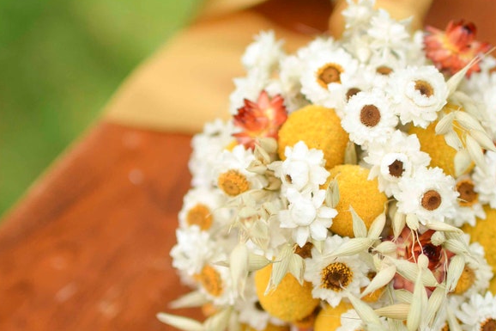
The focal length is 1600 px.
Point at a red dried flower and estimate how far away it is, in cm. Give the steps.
Pixel: (453, 46)
Endpoints: (424, 43), (488, 48)
Size in pixels = √((488 − 424)² + (48 − 43)²) = 64 px
Physical size ≈ 2.9 cm
Depth = focal length × physical size ÷ size in pixels = 1600 × 2.9 ÷ 64 = 72.5 cm
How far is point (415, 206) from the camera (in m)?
0.660
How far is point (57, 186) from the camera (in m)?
0.853
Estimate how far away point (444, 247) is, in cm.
67.2
